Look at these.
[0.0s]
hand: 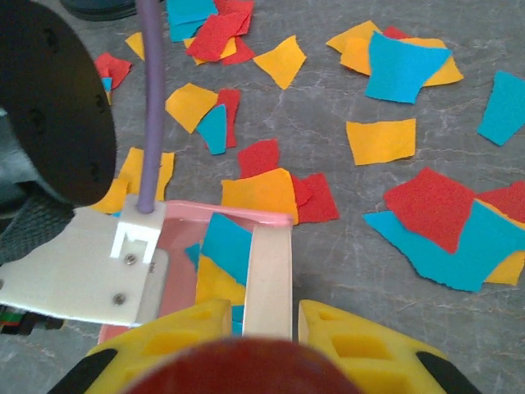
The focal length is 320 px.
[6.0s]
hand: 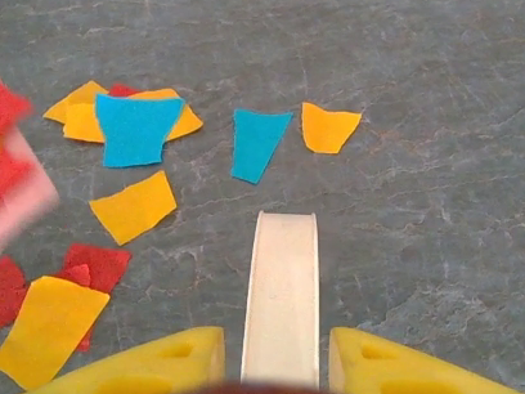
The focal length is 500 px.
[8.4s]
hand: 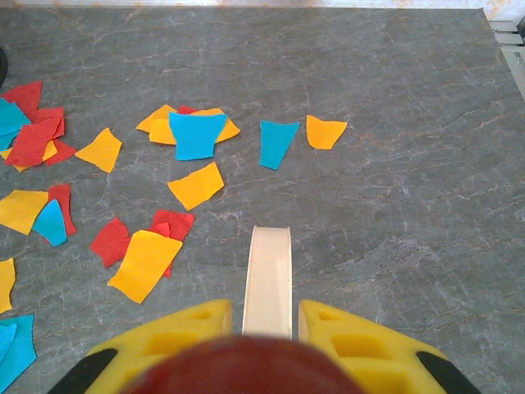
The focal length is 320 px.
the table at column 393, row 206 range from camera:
33 cm
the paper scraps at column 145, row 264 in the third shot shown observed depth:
31 cm
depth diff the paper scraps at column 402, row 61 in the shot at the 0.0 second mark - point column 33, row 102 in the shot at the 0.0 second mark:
22 cm
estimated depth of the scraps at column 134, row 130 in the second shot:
40 cm
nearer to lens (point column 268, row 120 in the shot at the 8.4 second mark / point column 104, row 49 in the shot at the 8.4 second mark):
point column 268, row 120 in the shot at the 8.4 second mark
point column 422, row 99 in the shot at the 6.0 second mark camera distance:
42 cm
